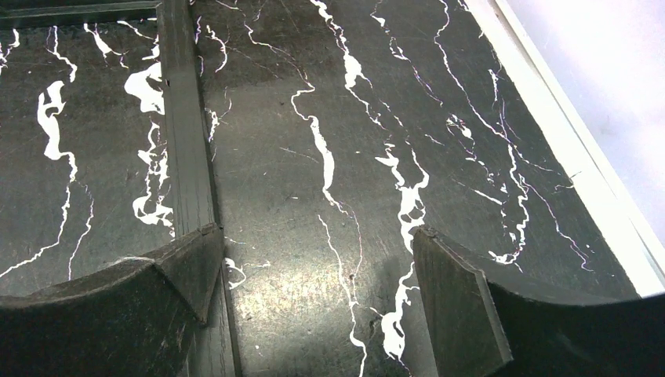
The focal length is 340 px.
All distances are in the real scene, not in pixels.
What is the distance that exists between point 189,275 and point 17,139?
149 mm

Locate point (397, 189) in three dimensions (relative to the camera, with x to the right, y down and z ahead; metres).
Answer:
(0.037, -0.001, 0.195)

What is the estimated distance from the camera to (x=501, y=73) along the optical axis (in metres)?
0.24

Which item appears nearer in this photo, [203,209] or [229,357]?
[229,357]

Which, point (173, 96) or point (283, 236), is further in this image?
point (173, 96)

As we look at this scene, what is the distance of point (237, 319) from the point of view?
0.520 feet

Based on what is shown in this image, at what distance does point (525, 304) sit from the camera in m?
0.06

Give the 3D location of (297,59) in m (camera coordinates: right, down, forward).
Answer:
(-0.023, -0.088, 0.224)

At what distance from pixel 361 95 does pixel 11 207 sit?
197 millimetres

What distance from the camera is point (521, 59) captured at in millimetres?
253

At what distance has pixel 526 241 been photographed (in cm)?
19.2

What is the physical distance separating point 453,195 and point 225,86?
15.3 centimetres

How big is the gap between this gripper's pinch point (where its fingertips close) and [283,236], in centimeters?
3.3

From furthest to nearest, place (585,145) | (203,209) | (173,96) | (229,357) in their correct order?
1. (585,145)
2. (173,96)
3. (203,209)
4. (229,357)

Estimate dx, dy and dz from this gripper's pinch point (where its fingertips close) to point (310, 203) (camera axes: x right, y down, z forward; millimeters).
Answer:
(-4, -11, 36)

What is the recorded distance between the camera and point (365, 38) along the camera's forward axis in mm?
239

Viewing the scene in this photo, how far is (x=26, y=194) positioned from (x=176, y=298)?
12.9 cm

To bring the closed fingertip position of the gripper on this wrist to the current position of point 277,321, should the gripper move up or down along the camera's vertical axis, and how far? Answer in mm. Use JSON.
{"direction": "down", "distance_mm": 44}

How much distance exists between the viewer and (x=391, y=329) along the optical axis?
0.541 ft

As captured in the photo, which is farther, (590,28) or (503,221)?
(590,28)

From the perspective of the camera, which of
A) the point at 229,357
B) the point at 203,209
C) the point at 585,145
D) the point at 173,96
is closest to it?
the point at 229,357

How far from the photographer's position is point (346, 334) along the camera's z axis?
162mm

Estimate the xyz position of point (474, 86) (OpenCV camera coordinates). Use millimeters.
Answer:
(97, -73, 234)

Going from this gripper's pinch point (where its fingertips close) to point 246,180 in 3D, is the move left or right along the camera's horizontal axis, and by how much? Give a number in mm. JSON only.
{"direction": "left", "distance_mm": 40}

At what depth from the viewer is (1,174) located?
172 mm

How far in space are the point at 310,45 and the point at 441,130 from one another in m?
0.10

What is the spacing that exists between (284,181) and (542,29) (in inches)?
10.14
